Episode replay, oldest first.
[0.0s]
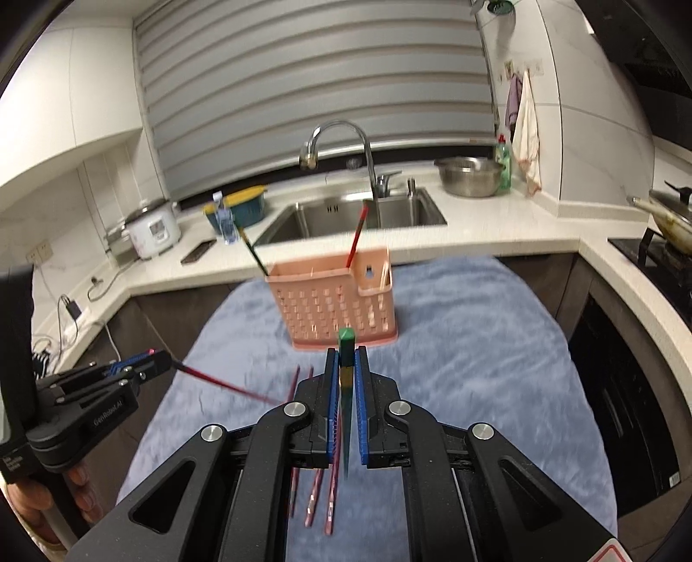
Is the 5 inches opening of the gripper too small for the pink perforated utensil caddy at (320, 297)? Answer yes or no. Yes
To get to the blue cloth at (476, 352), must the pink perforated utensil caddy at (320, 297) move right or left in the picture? Right
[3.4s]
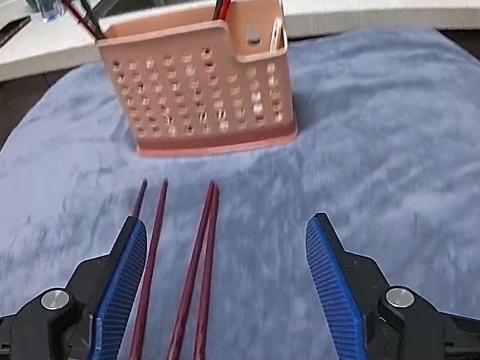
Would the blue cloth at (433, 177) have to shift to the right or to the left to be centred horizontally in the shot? Left
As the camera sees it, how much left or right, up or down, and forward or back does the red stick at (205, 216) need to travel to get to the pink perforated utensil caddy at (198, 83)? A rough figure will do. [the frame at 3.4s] 0 inches to the left; 5 inches up; 1 inch forward
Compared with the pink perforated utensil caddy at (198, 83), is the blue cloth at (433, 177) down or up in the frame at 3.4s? Down
